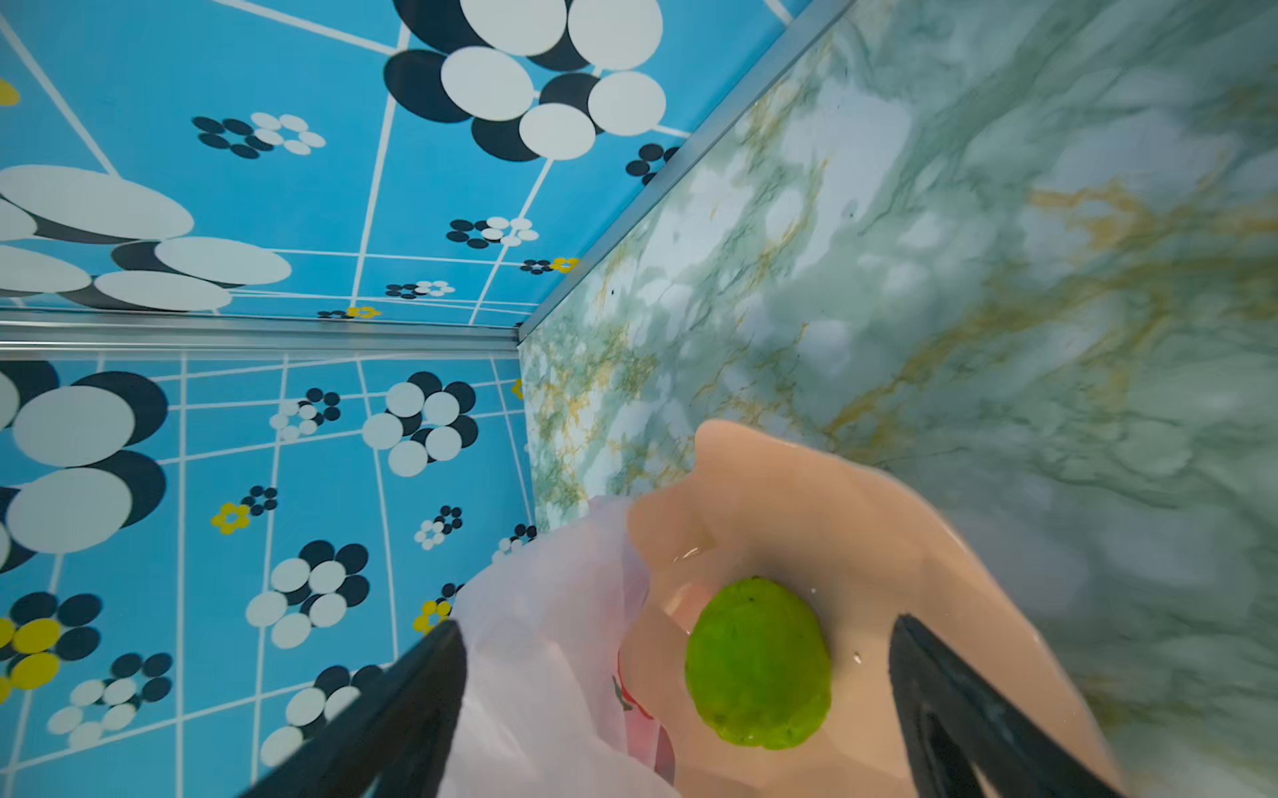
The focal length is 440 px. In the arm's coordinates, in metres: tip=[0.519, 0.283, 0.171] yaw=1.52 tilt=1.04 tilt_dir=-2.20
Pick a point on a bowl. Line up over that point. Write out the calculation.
Bowl: pixel (831, 518)
Going straight down, the gripper lands at: (972, 524)
Error right in the picture ~ -0.049 m
Error up in the picture ~ -0.003 m
Picture right, in the arm's axes = (cos(yaw), sin(yaw)) = (cos(1.52), sin(1.52)) = (0.051, 0.999)
Picture up, in the arm's axes = (-sin(yaw), cos(yaw)) = (-0.999, 0.051)
Move = error right * picture right + error up * picture up = -0.049 * (0.051, 0.999) + (-0.003) * (-0.999, 0.051) = (0.000, -0.049) m
Target = tip + move = (0.519, 0.283) + (0.000, -0.049) = (0.519, 0.234) m
Length of the move = sqrt(0.000**2 + (-0.049)**2) = 0.049 m
Lined up to begin with (within 0.02 m)? 0.049 >= 0.02, so no
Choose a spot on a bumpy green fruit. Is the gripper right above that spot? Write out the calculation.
Bumpy green fruit: pixel (758, 662)
Going straight down, the gripper lands at: (972, 524)
Error right in the picture ~ -0.067 m
Error up in the picture ~ -0.064 m
Picture right, in the arm's axes = (cos(yaw), sin(yaw)) = (cos(1.52), sin(1.52)) = (0.051, 0.999)
Picture up, in the arm's axes = (-sin(yaw), cos(yaw)) = (-0.999, 0.051)
Move = error right * picture right + error up * picture up = -0.067 * (0.051, 0.999) + (-0.064) * (-0.999, 0.051) = (0.061, -0.070) m
Target = tip + move = (0.519, 0.283) + (0.061, -0.070) = (0.580, 0.213) m
Length of the move = sqrt(0.061**2 + (-0.070)**2) = 0.093 m
Lined up (within 0.02 m)? 0.093 >= 0.02, so no
